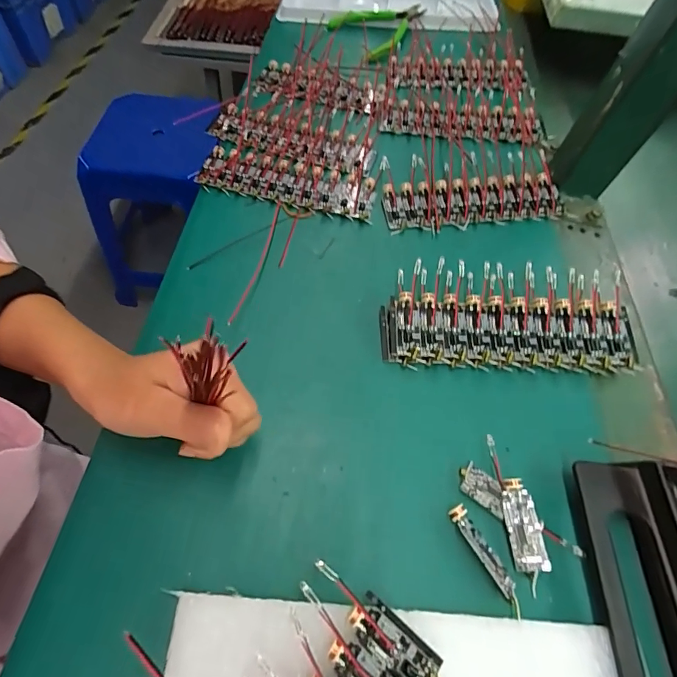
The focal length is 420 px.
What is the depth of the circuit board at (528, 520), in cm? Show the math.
Edge pixels: (512, 478), (536, 574)
Real size ~ 5.3 cm
Size in pixels = sqrt((536 - 512)**2 + (574 - 478)**2) = 99 px
Distance from the camera = focal length * real size / size in pixels = 420 * 5.3 / 99 = 22.5 cm
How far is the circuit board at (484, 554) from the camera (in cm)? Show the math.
Edge pixels: (452, 508), (520, 610)
Real size ~ 6.4 cm
Size in pixels = sqrt((520 - 452)**2 + (610 - 508)**2) = 123 px
Distance from the camera = focal length * real size / size in pixels = 420 * 6.4 / 123 = 21.9 cm
